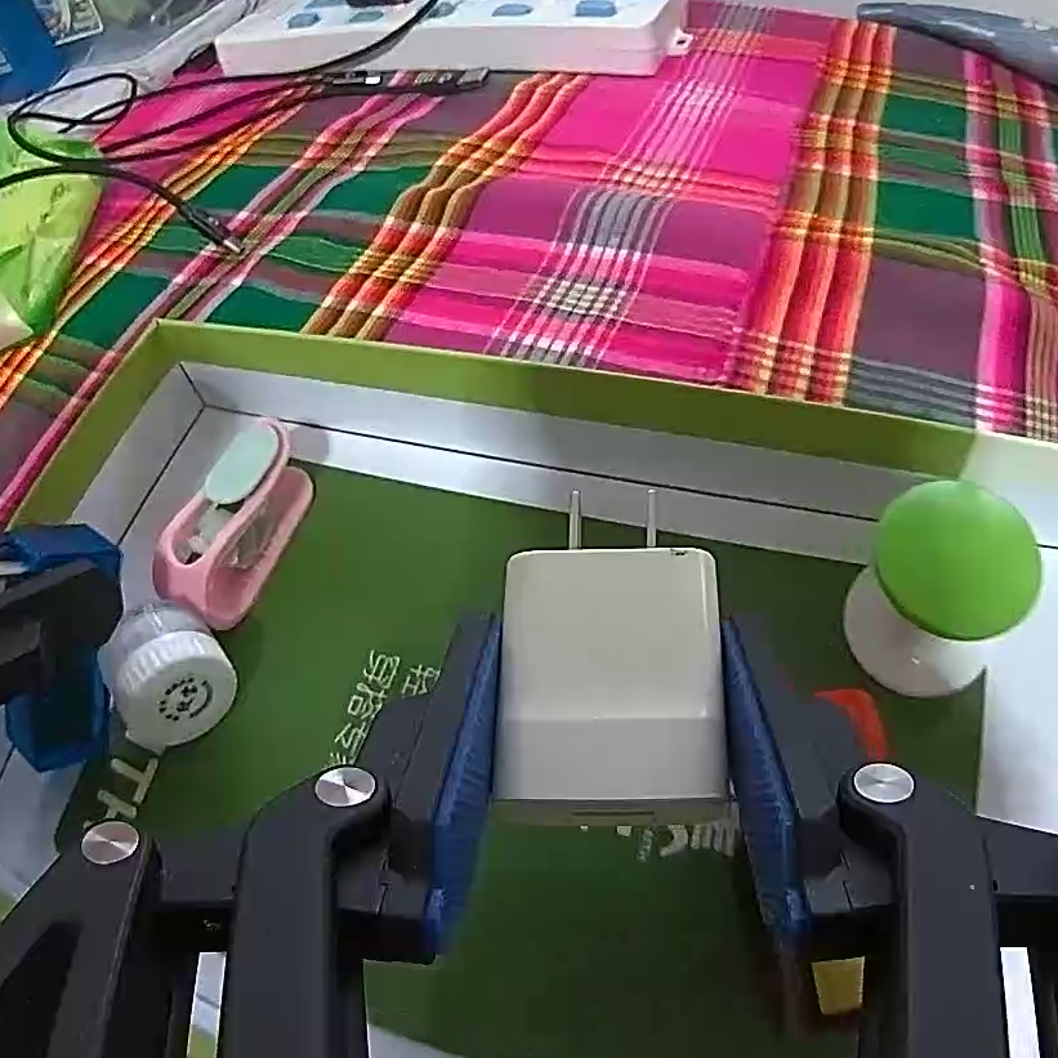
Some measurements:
Filling the blank in 'the green-capped white knob is to the ___ of the pink clip', which word makes it true, left or right?

right

To spot the pink clip near the beginning of an edge-to-edge sweep of the photo, should the sweep begin at the right or left edge?

left

If the image is given a quarter turn clockwise, would the white ridged disc end up above or below the white charger?

above

Looking from the camera, where would a wedge on the white ridged disc stop it from drifting sideways into the green-capped white knob, right or left?

right

Would the pink clip need a longer hook than the white charger to pull it in to the camera?

yes

